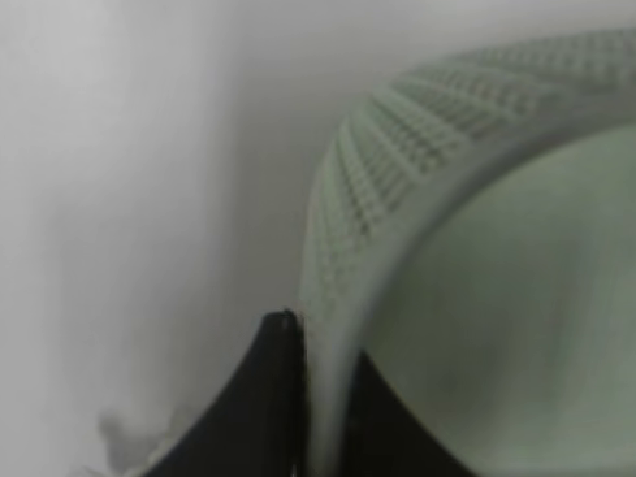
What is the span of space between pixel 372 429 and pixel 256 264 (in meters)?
0.116

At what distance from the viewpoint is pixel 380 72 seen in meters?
0.179

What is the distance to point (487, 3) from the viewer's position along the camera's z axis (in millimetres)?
176

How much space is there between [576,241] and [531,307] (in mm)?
20

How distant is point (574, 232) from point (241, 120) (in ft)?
0.298

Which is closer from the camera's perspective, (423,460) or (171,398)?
(423,460)

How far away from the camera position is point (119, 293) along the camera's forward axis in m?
0.190

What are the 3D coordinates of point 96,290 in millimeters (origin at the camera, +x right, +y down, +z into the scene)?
(-66, 15, 189)

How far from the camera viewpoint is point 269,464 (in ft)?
0.246

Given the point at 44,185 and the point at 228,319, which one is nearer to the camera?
the point at 44,185

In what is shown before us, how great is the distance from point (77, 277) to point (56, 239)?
0.013 meters

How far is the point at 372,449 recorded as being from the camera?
7.8 cm

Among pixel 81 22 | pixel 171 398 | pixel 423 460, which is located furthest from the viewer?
pixel 171 398

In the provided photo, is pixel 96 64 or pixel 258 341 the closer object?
pixel 258 341

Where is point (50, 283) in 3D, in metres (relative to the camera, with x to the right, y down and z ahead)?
(-0.078, 0.013, 0.186)

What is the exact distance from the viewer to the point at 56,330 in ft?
0.628

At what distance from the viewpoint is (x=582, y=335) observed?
0.167 metres

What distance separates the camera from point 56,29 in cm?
16.1

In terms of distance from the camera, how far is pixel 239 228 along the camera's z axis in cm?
18.9

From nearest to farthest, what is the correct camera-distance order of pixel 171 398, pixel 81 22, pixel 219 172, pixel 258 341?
pixel 258 341 → pixel 81 22 → pixel 219 172 → pixel 171 398

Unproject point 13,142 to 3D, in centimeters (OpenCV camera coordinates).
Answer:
(-8.2, -2.6, 17.0)

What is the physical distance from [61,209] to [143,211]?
0.023 m

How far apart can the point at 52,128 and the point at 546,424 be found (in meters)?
0.153
